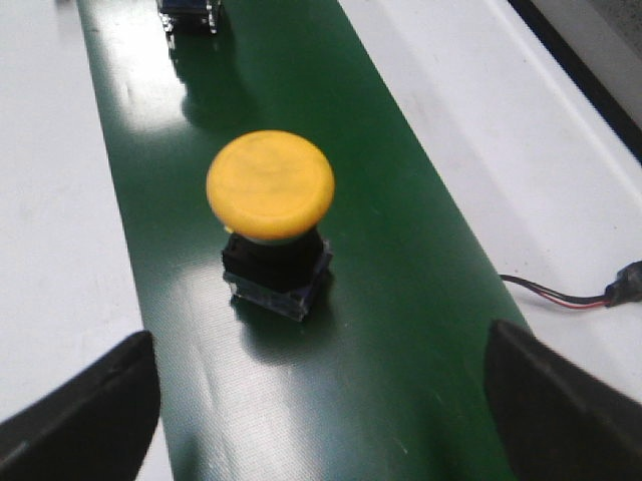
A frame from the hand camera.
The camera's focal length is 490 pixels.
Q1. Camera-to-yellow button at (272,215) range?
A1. I'd say 13.5 centimeters.

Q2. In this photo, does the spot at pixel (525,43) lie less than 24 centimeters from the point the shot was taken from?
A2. nope

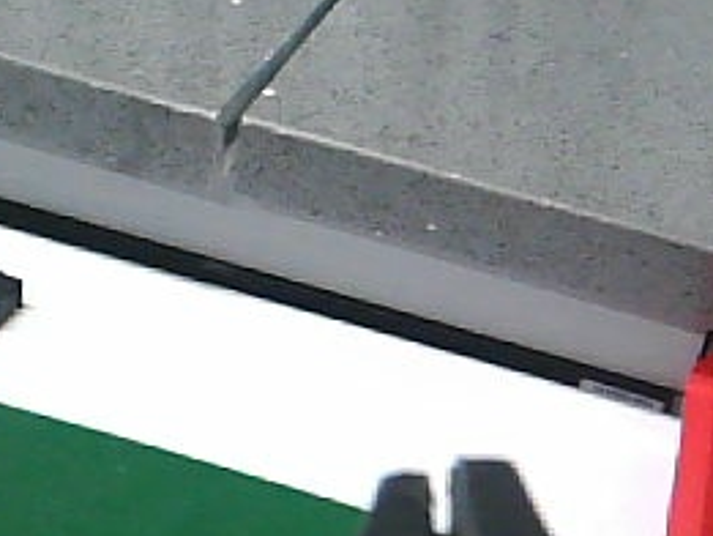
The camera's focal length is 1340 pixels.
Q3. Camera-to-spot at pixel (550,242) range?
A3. I'd say 56.1 centimeters.

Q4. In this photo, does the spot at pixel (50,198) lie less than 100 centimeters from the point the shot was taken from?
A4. yep

